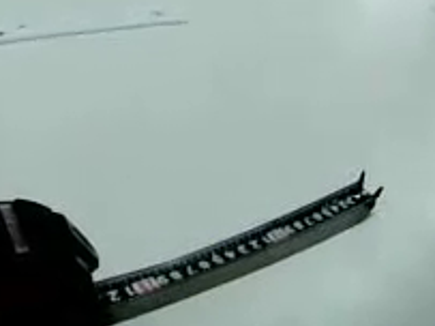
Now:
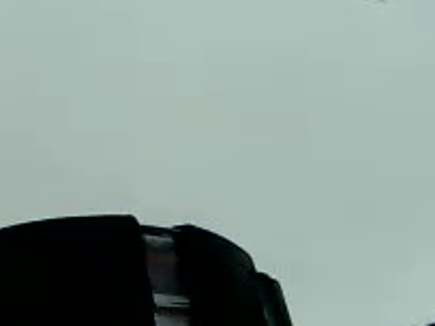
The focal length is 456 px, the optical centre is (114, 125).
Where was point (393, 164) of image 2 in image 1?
[189, 150]
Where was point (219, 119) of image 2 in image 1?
[59, 153]
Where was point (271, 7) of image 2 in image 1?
[91, 60]
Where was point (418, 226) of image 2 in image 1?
[212, 185]
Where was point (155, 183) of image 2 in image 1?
hidden
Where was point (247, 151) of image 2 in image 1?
[80, 168]
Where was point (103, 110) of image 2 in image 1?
out of view
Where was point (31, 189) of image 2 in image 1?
out of view
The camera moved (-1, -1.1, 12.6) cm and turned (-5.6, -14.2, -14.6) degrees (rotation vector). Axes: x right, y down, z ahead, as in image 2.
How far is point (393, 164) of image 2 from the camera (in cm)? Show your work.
Same point in image 1: (189, 150)
Lens distortion: too large to triangulate
Depth ≈ 22.5 cm
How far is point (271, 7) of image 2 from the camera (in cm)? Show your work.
Same point in image 1: (91, 60)
Lens distortion: too large to triangulate
Depth ≈ 35.9 cm
